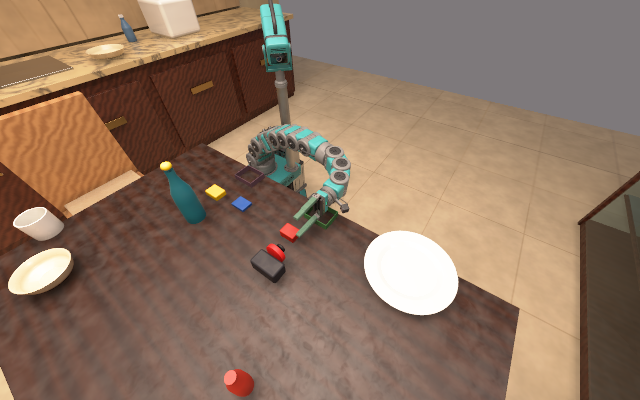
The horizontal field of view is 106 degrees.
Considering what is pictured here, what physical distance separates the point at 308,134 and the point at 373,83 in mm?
3041

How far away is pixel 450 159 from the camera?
7.751 ft

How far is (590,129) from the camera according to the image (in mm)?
2684

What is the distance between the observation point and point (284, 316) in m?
0.685

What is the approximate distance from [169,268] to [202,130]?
1970 millimetres

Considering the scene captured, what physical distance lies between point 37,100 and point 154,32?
1129 millimetres

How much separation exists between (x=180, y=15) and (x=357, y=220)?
222.1cm

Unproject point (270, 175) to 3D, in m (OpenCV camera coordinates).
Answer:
(-0.304, -0.150, 1.510)

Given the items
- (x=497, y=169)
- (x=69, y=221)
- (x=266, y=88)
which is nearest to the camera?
(x=69, y=221)

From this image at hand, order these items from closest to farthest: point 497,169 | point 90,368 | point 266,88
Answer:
point 90,368 < point 497,169 < point 266,88

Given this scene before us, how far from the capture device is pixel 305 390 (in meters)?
0.573

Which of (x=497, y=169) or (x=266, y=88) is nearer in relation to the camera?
(x=497, y=169)

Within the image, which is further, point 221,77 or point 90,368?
point 221,77

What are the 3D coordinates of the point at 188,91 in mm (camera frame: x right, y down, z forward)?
(-1147, -946, 2144)

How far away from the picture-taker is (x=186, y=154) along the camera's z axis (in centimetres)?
120.6

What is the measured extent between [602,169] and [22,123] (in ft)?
13.417

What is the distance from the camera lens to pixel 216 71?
227.5 centimetres

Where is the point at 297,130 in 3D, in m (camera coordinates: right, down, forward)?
(-0.098, -0.304, 1.074)

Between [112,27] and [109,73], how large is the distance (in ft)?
3.107

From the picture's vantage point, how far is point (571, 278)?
153.8cm

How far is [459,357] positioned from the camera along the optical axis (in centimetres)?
61.3

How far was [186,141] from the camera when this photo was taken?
7.618ft
